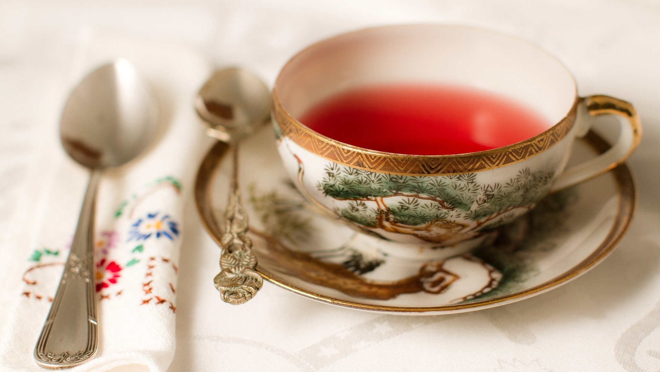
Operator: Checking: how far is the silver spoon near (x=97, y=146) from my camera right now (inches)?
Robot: About 11.2in
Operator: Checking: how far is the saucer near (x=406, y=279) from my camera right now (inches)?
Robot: About 8.8in
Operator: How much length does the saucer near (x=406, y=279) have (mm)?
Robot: About 124mm
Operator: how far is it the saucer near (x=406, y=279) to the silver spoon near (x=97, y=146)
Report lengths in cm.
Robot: About 13.3cm
